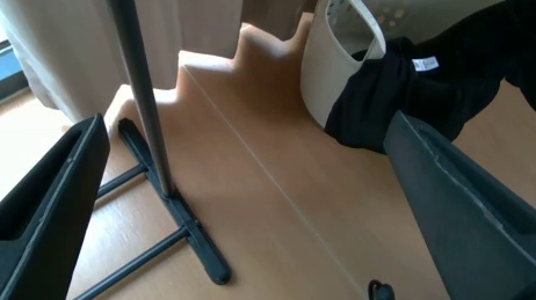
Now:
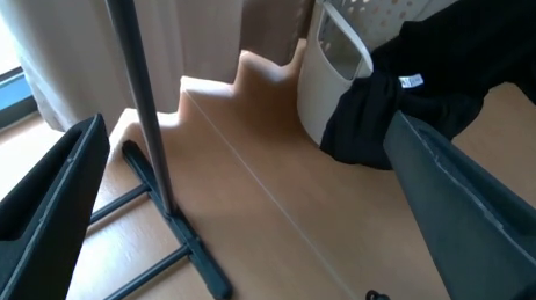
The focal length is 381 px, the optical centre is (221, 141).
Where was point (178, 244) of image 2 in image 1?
[176, 227]
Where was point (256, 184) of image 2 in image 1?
[257, 165]
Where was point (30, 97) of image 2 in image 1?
[20, 73]
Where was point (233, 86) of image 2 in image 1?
[233, 61]
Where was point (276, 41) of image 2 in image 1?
[279, 14]
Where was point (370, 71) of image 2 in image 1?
[383, 52]
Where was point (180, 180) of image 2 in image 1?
[178, 160]
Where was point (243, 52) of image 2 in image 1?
[243, 26]
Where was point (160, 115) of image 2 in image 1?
[157, 91]
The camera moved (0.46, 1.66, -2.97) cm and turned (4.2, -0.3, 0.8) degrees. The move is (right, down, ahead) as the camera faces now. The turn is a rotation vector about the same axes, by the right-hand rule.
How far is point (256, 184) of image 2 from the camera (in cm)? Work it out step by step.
Same point in image 1: (257, 165)
Lens distortion: small
Without the rotation = (257, 165) rotated by (-4.2, 0.3, -0.8) degrees = (260, 193)
Parallax in y = 193 - 184 = 9 px, too small to triangulate
Depth ≈ 87.3 cm
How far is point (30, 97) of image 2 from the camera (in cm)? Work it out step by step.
Same point in image 1: (20, 73)
Lens distortion: small
Without the rotation = (20, 73) rotated by (-4.2, 0.3, -0.8) degrees = (24, 104)
Parallax in y = 104 - 97 = 7 px, too small to triangulate
Depth ≈ 90.7 cm
